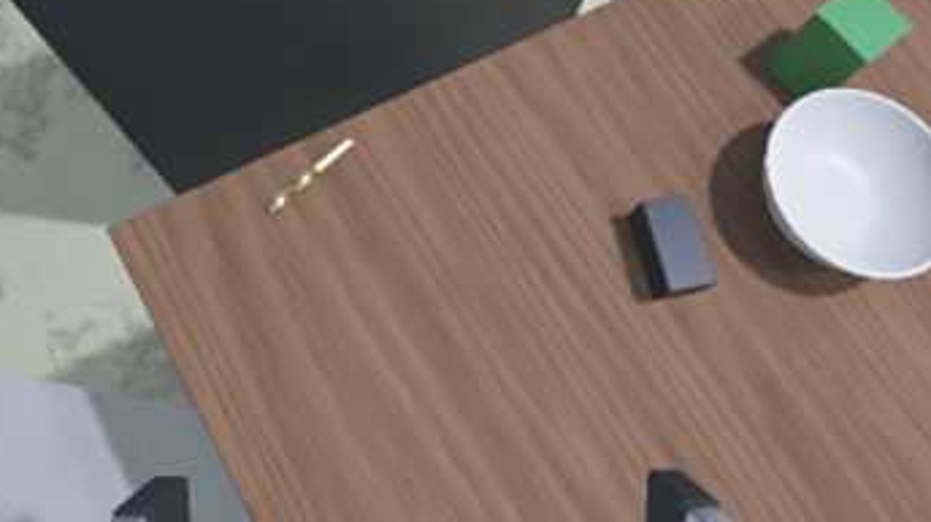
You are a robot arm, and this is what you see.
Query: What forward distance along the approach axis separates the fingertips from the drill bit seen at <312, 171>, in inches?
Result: about 10.7 inches
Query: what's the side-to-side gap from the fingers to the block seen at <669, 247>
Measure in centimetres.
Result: right by 17.2 centimetres
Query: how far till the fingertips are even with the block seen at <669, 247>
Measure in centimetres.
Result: about 24.7 centimetres
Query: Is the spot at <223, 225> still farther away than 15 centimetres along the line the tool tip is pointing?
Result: yes
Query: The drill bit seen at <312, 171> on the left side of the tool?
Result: yes
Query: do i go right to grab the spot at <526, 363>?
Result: yes
